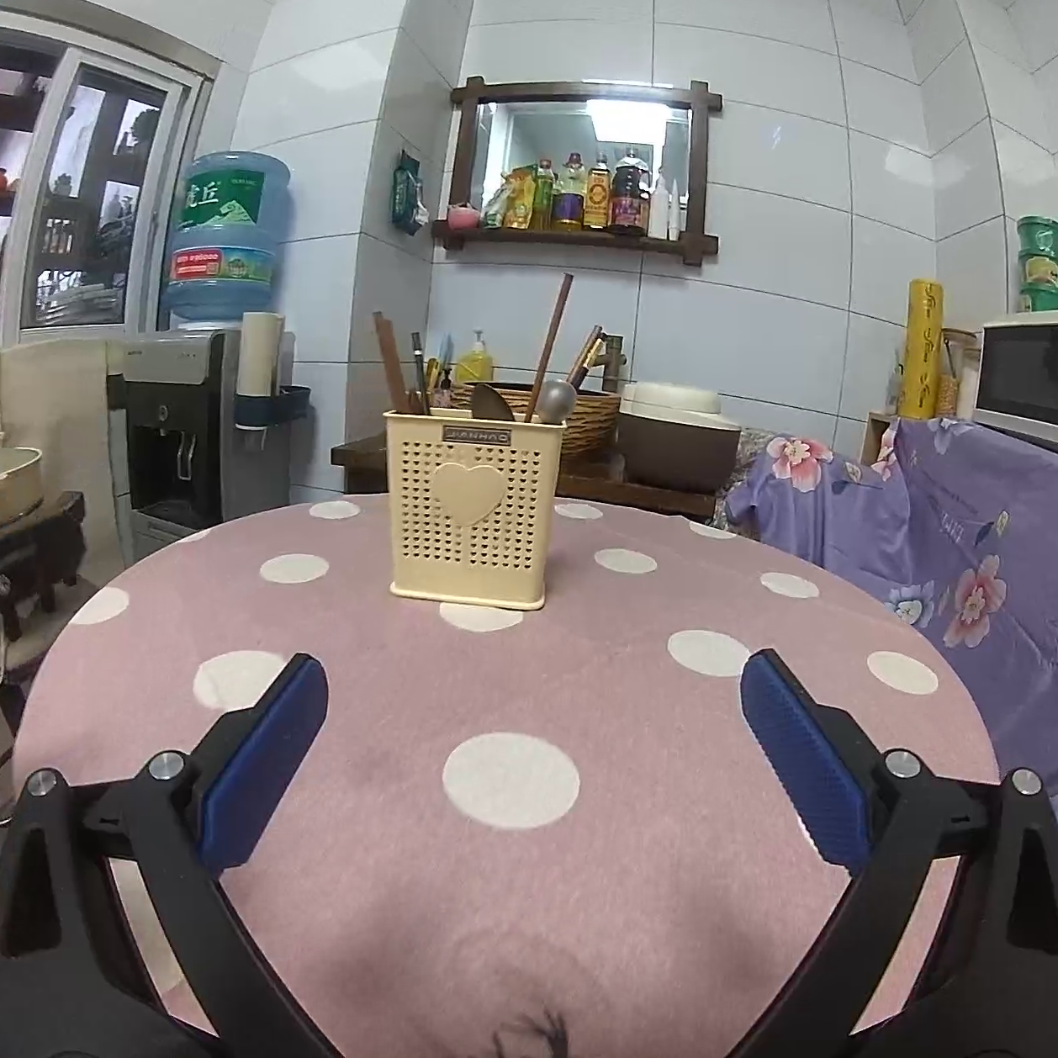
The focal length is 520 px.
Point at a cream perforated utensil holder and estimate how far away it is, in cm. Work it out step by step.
Location: (471, 486)
Edge pixels: (389, 497), (550, 517)
Span in pixels = √((550 - 389)² + (517 - 497)²) = 162 px
True span ≈ 12.9 cm
Distance = focal length × true span / span in pixels = 520 × 12.9 / 162 = 41.4 cm
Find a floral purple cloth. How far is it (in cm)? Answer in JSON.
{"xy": [947, 551], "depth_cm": 72.3}
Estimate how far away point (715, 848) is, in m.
0.190
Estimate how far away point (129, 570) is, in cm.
38.8
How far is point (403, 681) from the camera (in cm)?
30.8
